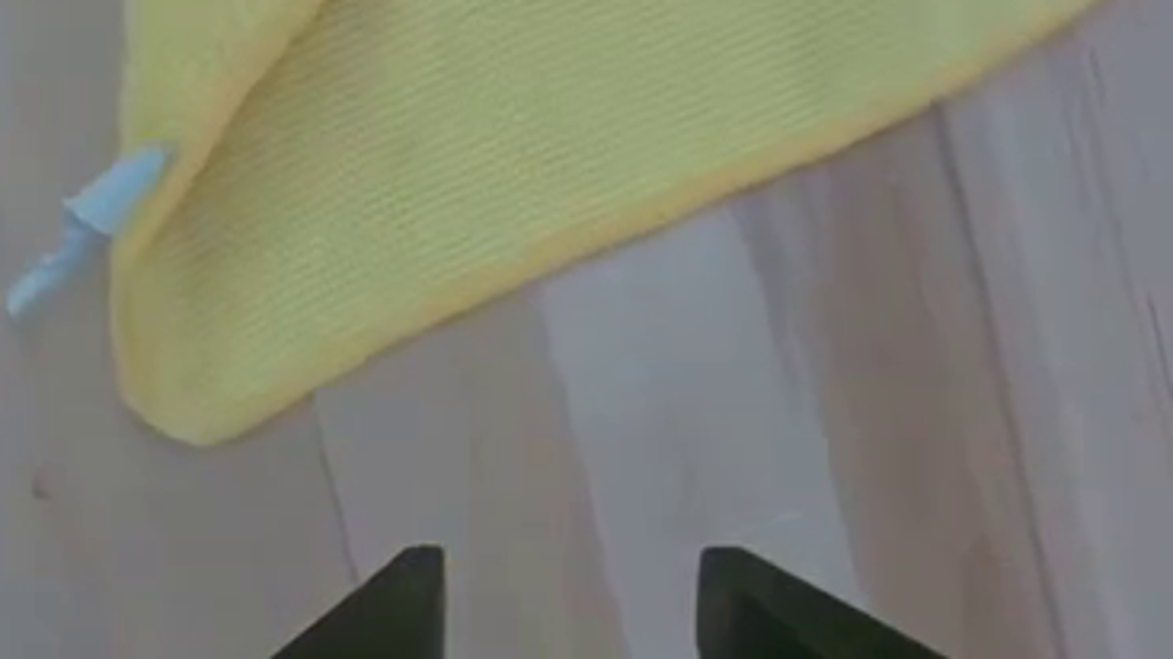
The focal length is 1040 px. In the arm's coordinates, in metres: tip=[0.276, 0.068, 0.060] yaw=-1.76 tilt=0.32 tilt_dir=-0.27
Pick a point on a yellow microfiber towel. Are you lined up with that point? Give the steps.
Yellow microfiber towel: at (503, 33)
Where the gripper would land: (525, 491)
Error right in the picture ≈ -0.004 m
Error up in the picture ≈ 0.081 m
Picture right, in the arm's axes = (cos(yaw), sin(yaw)) = (cos(-1.76), sin(-1.76)) = (-0.188, -0.982)
Picture up, in the arm's axes = (-sin(yaw), cos(yaw)) = (0.982, -0.188)
Move = error right × picture right + error up × picture up = -0.004 × (-0.188, -0.982) + 0.081 × (0.982, -0.188) = (0.080, -0.011) m
New position = tip + move = (0.276, 0.068) + (0.080, -0.011) = (0.356, 0.057) m
Distance to move = √(0.080² + (-0.011)²) = 0.081 m
Lined up (within 0.02 m)? 0.081 ≥ 0.02, so no
